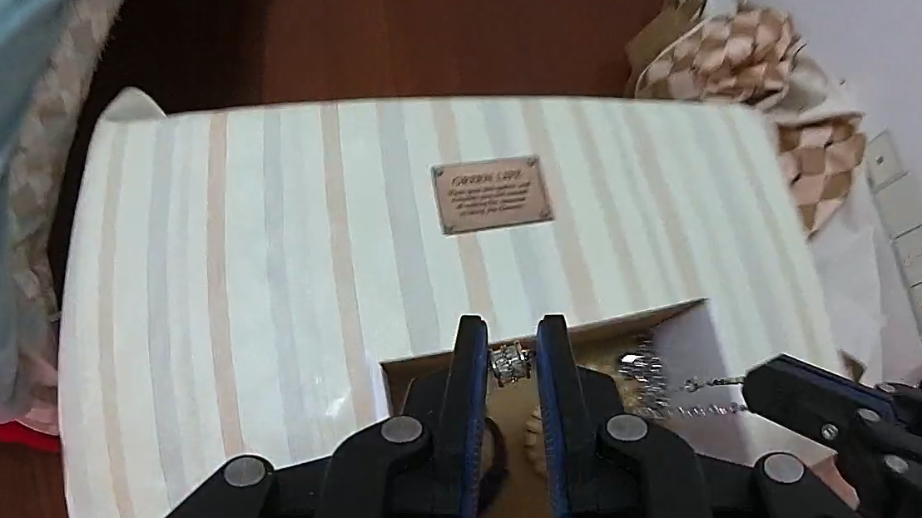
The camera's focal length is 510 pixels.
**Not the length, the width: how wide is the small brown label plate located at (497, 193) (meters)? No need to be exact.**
approximately 0.05 m

